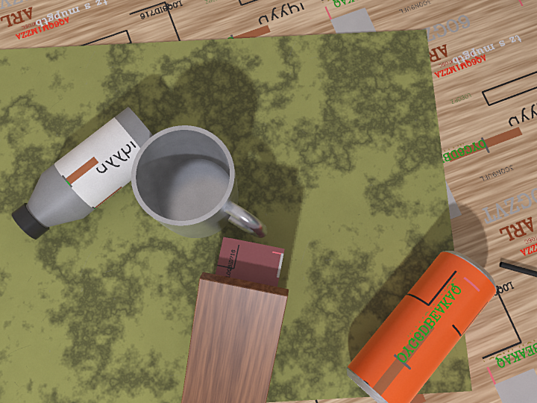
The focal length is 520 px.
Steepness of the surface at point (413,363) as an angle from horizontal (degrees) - 10°
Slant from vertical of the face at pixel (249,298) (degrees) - 61°
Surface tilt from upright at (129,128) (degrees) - 89°
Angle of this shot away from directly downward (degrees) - 12°
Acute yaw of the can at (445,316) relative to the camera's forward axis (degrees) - 41°
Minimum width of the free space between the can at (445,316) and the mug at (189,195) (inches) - 4.7 inches
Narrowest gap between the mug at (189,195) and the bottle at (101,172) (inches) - 0.2 inches
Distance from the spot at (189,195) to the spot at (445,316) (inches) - 9.3 inches
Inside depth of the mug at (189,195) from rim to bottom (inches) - 2.9 inches
